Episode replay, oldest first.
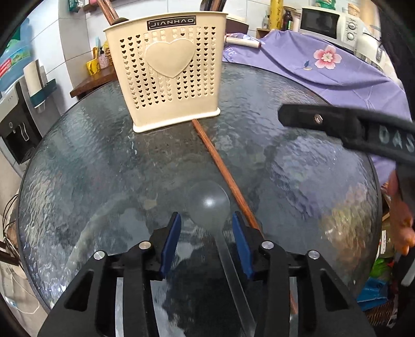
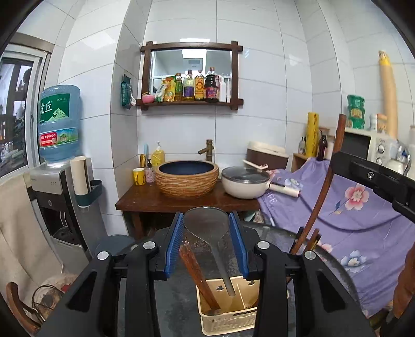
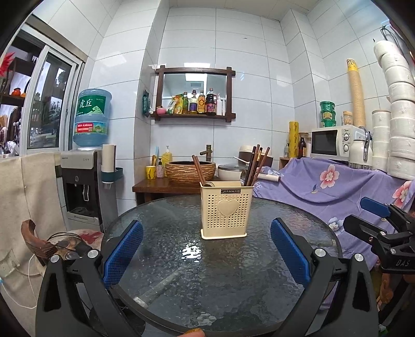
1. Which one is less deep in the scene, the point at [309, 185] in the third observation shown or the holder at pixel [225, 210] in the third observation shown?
the holder at pixel [225, 210] in the third observation shown
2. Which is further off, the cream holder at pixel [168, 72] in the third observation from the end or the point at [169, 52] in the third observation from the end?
the cream holder at pixel [168, 72] in the third observation from the end
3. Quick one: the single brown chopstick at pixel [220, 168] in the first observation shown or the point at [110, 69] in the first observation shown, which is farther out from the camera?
the point at [110, 69] in the first observation shown
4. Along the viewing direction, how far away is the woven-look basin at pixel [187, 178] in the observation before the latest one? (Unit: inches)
30.7 inches
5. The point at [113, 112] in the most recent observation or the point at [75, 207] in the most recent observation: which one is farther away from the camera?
the point at [113, 112] in the most recent observation
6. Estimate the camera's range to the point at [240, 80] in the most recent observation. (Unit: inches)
54.4 inches
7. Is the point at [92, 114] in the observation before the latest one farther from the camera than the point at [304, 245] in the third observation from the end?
yes
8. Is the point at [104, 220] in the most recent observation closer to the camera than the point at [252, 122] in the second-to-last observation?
yes
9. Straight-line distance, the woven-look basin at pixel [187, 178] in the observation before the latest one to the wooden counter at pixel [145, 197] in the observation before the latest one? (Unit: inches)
11.5 inches
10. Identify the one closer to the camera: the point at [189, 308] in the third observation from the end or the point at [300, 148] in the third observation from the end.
the point at [189, 308] in the third observation from the end
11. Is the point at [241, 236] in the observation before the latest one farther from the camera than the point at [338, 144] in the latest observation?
no
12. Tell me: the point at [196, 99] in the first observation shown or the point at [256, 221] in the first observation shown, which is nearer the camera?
the point at [256, 221] in the first observation shown
